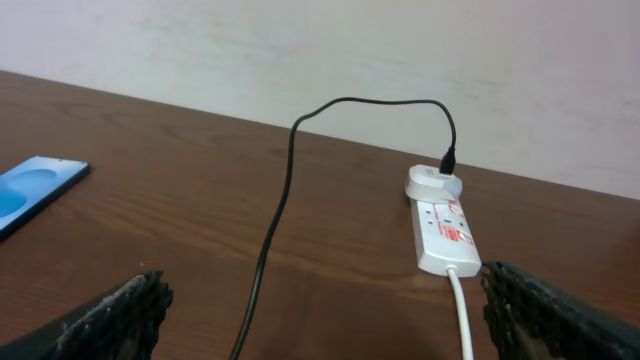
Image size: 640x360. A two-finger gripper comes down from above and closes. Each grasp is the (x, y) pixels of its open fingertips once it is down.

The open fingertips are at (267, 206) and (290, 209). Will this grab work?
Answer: No

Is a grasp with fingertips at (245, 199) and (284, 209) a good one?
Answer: No

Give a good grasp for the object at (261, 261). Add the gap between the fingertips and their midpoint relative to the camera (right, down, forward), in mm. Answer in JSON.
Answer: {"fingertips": [[252, 247], [279, 251]], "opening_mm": 29, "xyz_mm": [-53, 74, 338]}

